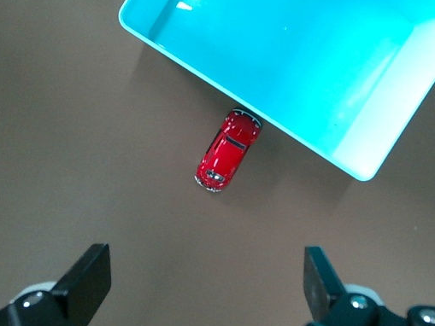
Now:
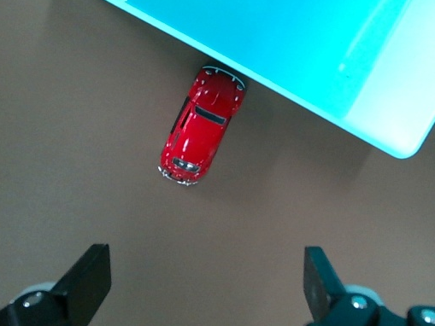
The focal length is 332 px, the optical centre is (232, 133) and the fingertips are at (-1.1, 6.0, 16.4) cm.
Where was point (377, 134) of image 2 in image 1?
[350, 164]
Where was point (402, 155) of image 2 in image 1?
[365, 178]
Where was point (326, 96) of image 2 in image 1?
[319, 137]
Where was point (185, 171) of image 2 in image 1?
[214, 180]
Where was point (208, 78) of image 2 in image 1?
[236, 117]
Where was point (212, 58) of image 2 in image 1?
[240, 104]
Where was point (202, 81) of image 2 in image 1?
[231, 119]
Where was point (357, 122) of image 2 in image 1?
[340, 157]
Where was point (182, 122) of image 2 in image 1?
[215, 146]
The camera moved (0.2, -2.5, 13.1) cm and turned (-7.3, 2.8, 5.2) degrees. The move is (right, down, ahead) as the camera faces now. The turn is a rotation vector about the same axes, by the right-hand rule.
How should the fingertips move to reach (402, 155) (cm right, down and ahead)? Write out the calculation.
Match in image 1: (365, 178)
Lens distortion: small
Without the rotation = (365, 178) rotated by (7.3, -2.8, -5.2) degrees = (347, 124)
Disparity in x = 347 - 402 = -55 px
Pixels from centre = 347 - 232 = 115 px
Depth = (focal length * move right - pixels from centre * move ahead) / disparity = (332 * 0.2 - 115 * 13.1) / (-55) = (66.4 - 1506.5) / (-55) = -1440.1 / (-55) = 26.2 cm
Right of the camera ~ 13.6 cm
Down from the camera ~ 1.8 cm
Offset = (right, down, depth) - fingertips = (13.6, 1.8, 26.2) - (-1.1, 6.0, 16.4) = (14.7, -4.2, 9.8) cm
Would the fingertips close on that exact spot? no
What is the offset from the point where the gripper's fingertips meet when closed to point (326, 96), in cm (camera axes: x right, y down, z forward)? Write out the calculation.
Match in image 1: (319, 137)
Lens distortion: small
Without the rotation = (319, 137) rotated by (7.3, -2.8, -5.2) degrees = (301, 88)
Disparity in x = 301 - 326 = -25 px
Pixels from centre = 301 - 232 = 69 px
Depth = (focal length * move right - pixels from centre * move ahead) / disparity = (332 * 0.2 - 69 * 13.1) / (-25) = (66.4 - 903.9) / (-25) = -837.5 / (-25) = 33.5 cm
Right of the camera = (x - centre x) * depth / focal length = (326 - 232) * 33.5 / 332 = 9.5 cm
Down from the camera = (y - centre y) * depth / focal length = (96 - 133) * 33.5 / 332 = -3.7 cm
Offset = (right, down, depth) - fingertips = (9.5, -3.7, 33.5) - (-1.1, 6.0, 16.4) = (10.6, -9.7, 17.1) cm
Would the fingertips close on that exact spot? no
